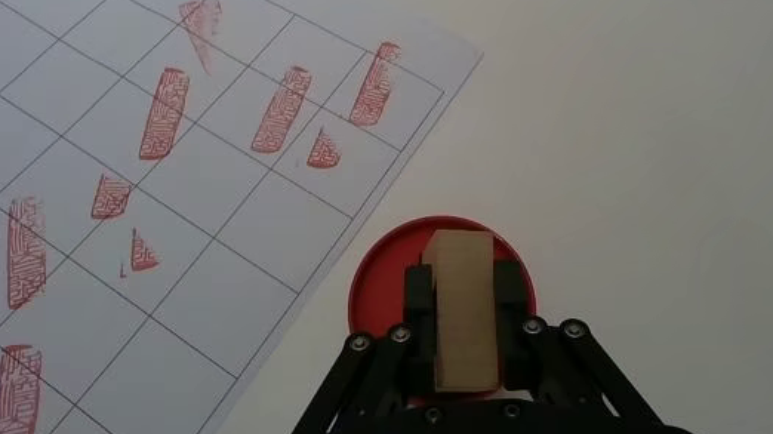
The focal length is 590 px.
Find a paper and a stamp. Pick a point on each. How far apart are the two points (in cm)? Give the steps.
Paper: pixel (200, 108), depth ≈ 23.3 cm
Stamp: pixel (168, 108), depth ≈ 23.3 cm
Difference in the image plane ≈ 1.3 cm
Depth difference = 23.3 - 23.3 = 0.0 cm
Total distance = √(difference in the image plane² + depth difference²) = √(1.3² + 0.0²) = 1.3 cm
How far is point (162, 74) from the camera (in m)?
0.239
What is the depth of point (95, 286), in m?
0.203
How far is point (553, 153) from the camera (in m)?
0.228
